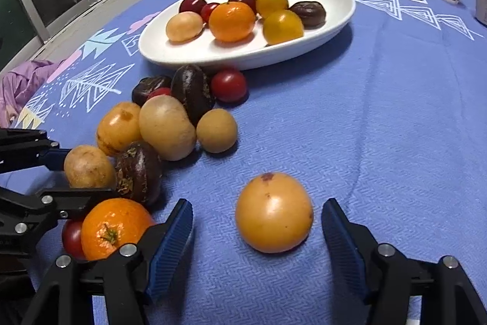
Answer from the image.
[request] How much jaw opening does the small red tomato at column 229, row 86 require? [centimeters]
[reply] 2.7 centimeters wide.
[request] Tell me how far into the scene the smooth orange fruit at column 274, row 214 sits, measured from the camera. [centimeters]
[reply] I'd estimate 10.1 centimeters.
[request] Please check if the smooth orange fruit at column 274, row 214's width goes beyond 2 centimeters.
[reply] Yes.
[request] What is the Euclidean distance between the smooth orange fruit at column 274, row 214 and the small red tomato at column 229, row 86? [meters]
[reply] Straight line: 0.107 meters.
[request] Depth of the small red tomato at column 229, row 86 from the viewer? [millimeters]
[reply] 173 millimeters or so.
